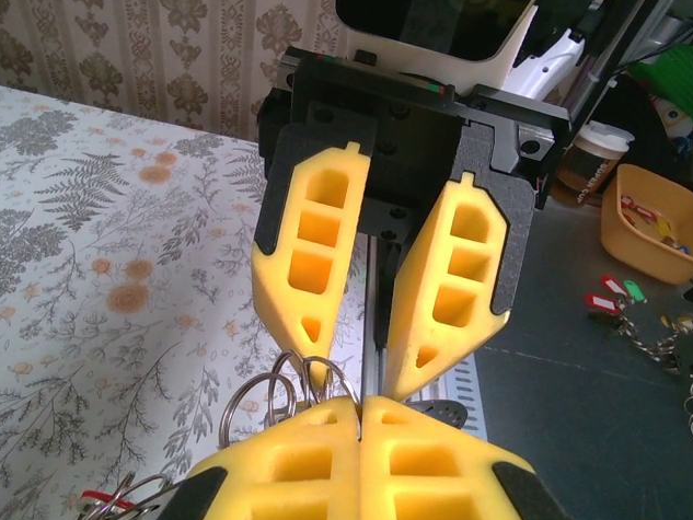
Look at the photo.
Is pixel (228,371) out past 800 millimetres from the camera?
No.

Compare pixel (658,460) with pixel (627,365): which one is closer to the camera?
pixel (658,460)

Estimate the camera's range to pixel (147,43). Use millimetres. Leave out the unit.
663

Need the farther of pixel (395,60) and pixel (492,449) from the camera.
pixel (395,60)

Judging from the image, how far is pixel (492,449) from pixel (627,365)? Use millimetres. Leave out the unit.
581

